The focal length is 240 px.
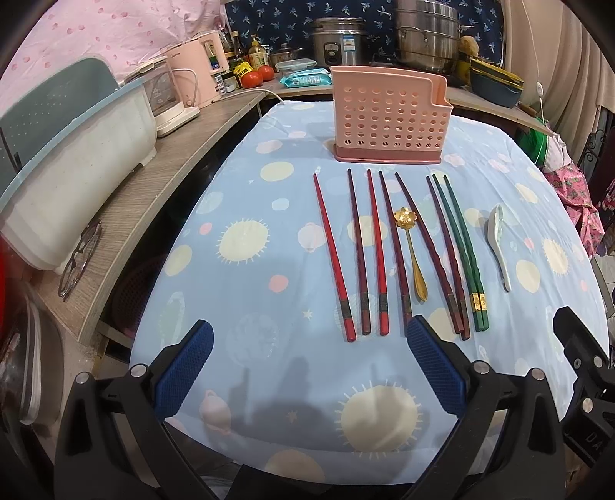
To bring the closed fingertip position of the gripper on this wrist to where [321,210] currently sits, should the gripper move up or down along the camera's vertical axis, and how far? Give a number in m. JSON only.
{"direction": "up", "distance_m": 0.084}

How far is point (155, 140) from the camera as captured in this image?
39.0 cm

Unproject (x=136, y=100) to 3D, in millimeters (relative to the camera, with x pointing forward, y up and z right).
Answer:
(290, 280, -324)

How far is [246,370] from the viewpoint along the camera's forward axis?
18.6 centimetres

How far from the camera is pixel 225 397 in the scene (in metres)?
0.170

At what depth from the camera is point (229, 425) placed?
6.08 inches

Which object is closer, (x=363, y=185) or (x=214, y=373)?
(x=214, y=373)

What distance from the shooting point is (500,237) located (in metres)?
0.236

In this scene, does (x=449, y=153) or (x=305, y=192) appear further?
(x=449, y=153)

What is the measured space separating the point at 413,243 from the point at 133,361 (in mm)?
355

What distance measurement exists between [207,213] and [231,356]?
0.209 meters

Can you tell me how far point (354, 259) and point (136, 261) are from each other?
0.582 m

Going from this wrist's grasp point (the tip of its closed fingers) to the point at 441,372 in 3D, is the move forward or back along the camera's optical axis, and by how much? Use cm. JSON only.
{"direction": "back", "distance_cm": 5.9}

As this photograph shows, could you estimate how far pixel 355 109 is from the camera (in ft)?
0.928

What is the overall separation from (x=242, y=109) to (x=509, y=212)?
0.590m

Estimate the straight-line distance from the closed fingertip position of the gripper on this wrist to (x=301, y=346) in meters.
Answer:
0.083

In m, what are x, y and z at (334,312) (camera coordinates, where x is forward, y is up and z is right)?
(0.213, -0.058, 0.024)

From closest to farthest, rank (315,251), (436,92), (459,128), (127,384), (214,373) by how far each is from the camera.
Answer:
(127,384) < (214,373) < (315,251) < (436,92) < (459,128)

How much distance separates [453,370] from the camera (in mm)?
64

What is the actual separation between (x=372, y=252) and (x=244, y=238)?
150 mm

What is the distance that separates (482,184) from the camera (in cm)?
29.8

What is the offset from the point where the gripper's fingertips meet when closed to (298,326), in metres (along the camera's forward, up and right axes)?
(0.078, -0.035, -0.009)

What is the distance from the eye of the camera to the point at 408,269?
231 millimetres

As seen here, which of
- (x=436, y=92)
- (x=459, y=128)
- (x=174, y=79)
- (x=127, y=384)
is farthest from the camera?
(x=174, y=79)

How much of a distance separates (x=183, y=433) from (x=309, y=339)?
158mm

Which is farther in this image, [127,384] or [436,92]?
[436,92]

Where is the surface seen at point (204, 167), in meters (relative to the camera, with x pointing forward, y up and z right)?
(0.409, 0.159, -0.202)
